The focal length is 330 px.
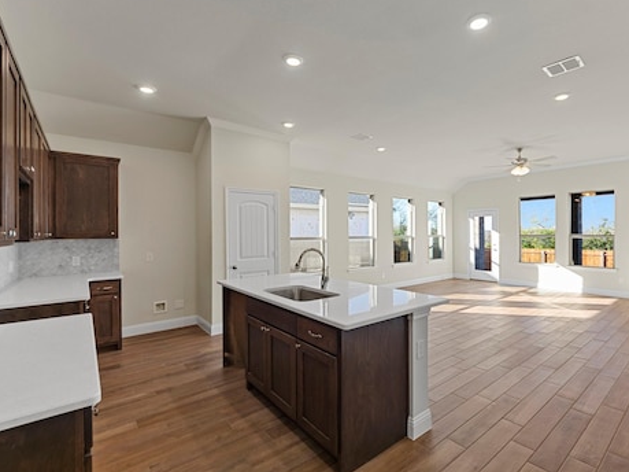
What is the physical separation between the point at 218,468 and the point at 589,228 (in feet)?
26.4

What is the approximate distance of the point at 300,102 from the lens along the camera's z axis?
12.4ft

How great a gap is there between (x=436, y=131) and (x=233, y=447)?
447 centimetres

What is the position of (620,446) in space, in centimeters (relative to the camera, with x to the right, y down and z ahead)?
(199, 136, 199)

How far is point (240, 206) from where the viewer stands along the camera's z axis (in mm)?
4786

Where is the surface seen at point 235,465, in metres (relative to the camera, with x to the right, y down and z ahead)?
(-0.46, 1.39, 2.10)

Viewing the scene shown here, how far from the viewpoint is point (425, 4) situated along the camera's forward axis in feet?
6.69

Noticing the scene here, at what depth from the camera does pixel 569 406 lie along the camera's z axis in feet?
8.06

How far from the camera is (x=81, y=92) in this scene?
3.72 meters

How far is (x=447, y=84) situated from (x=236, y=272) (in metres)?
3.51

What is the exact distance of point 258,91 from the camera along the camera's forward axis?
351 centimetres

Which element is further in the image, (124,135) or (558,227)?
(558,227)

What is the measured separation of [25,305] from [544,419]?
400 centimetres

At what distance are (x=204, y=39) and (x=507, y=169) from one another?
6958 millimetres

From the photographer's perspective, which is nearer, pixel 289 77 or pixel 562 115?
pixel 289 77

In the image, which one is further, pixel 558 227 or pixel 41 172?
pixel 558 227

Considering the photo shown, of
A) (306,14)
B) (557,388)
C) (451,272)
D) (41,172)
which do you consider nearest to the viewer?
(306,14)

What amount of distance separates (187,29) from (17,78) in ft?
3.54

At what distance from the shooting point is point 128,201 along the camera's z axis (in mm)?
4784

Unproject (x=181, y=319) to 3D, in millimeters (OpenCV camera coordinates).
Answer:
(-1899, 1204, 5118)

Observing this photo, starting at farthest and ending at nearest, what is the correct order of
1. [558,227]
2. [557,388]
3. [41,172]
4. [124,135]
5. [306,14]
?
[558,227] → [124,135] → [41,172] → [557,388] → [306,14]

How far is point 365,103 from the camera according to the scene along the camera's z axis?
3755 millimetres

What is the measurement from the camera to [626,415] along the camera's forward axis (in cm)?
231
